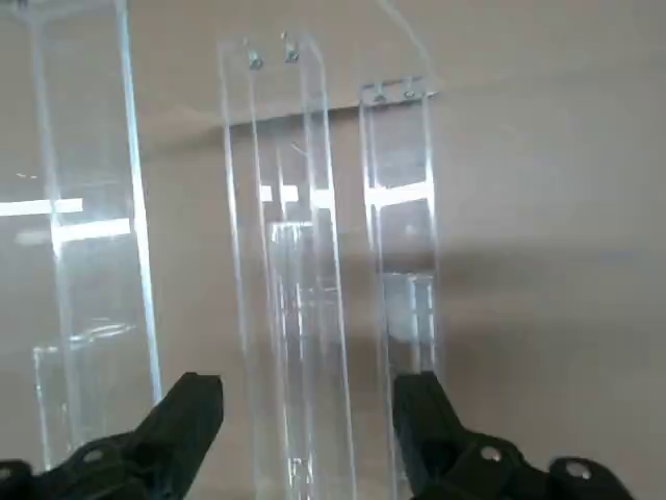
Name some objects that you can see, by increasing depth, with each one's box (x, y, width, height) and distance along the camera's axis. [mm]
clear acrylic holder: [359, 76, 83, 424], 284 mm
clear acrylic holder: [220, 33, 136, 466], 307 mm
clear acrylic holder: [12, 0, 149, 469], 359 mm

